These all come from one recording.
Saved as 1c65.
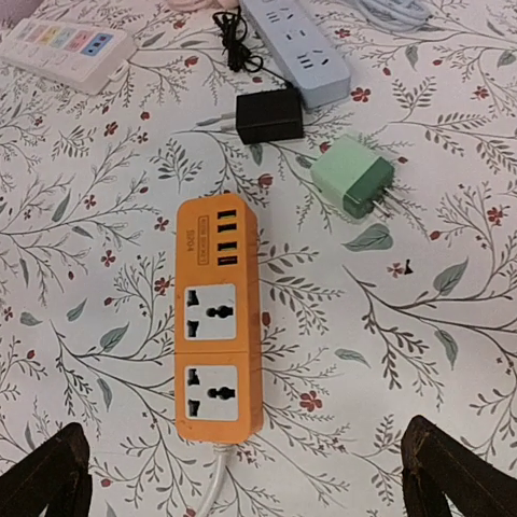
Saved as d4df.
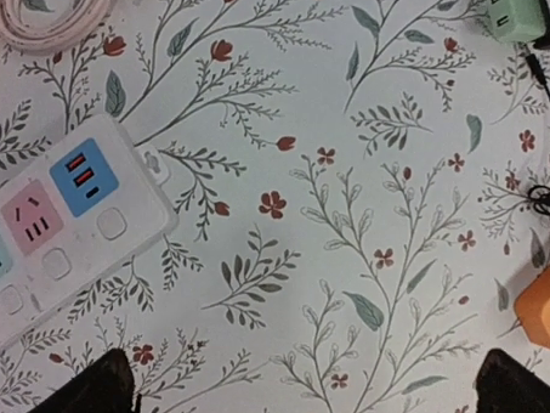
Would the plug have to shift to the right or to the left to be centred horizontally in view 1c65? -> Left.
